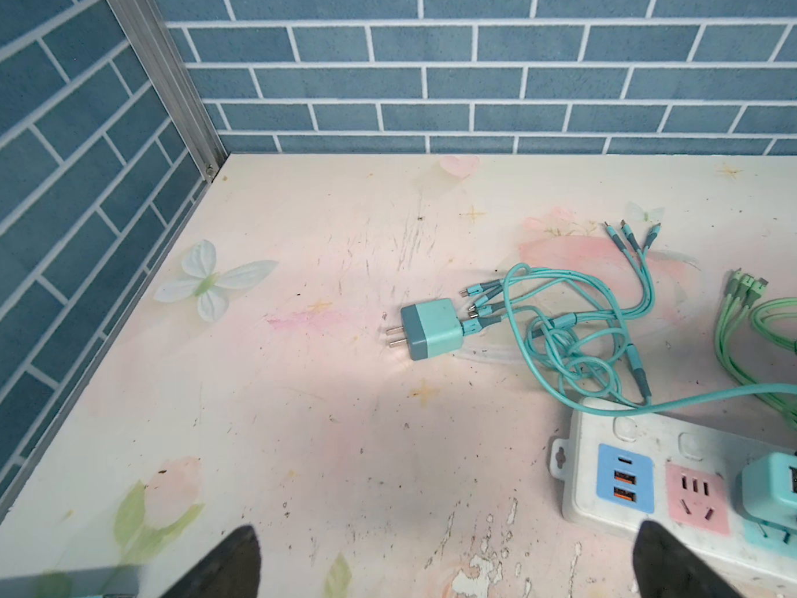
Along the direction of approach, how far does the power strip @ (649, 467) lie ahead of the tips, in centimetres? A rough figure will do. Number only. 12
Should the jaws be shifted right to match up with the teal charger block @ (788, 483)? Yes
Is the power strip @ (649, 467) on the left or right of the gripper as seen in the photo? right
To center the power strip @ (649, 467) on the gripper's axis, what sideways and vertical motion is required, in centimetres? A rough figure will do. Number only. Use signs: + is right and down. [13, 10]
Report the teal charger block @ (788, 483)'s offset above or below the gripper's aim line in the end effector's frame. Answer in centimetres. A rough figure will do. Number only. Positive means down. 7
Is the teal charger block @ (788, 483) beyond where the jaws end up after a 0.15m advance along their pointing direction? No
